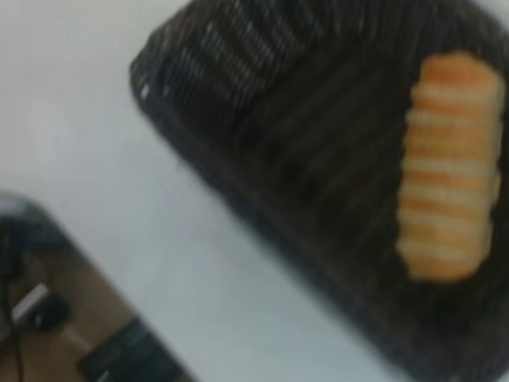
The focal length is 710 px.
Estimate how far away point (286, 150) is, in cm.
51.9
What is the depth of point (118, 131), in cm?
54.0
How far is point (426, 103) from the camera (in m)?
0.45
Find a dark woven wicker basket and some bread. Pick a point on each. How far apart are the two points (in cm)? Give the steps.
Dark woven wicker basket: pixel (276, 83), depth ≈ 53.4 cm
Bread: pixel (450, 189), depth ≈ 44.1 cm
Offset in the image plane ≈ 14.8 cm
Depth offset = 53.4 − 44.1 = 9.3 cm
Distance = √(offset in the image plane² + depth offset²) = √(14.8² + 9.3²) = 17.5 cm
